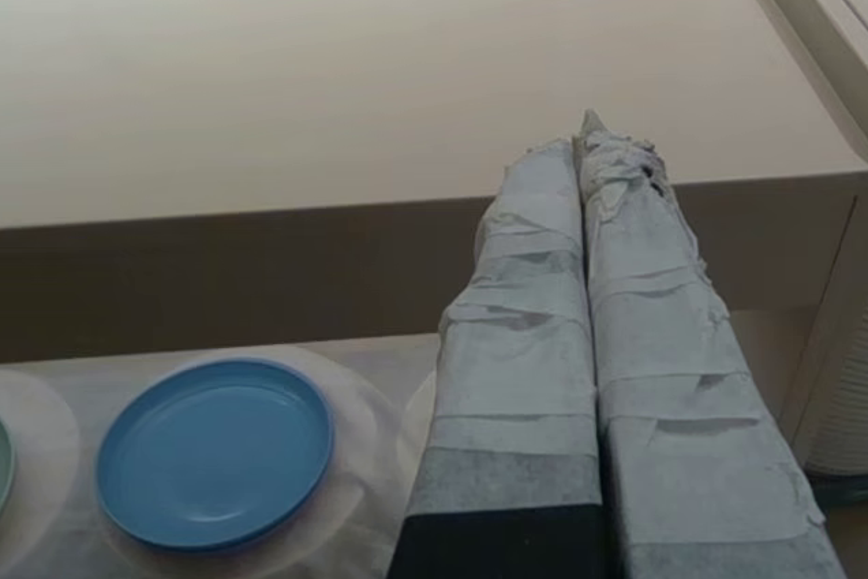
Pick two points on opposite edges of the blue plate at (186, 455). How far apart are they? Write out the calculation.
Physical size ≈ 19.1 cm
Endpoints: (98, 455), (330, 455)
Size in pixels = 330 − 98 = 232 px
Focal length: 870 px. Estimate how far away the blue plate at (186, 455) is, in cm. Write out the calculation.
Depth = focal length × physical size ÷ size in pixels = 870 × 19.1 ÷ 232 = 71.6 cm
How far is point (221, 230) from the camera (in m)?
0.376
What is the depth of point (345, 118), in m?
0.422
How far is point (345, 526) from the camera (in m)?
0.698
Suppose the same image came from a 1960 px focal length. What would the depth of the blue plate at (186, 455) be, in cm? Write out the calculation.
Depth = focal length × physical size ÷ size in pixels = 1960 × 19.1 ÷ 232 = 161.4 cm
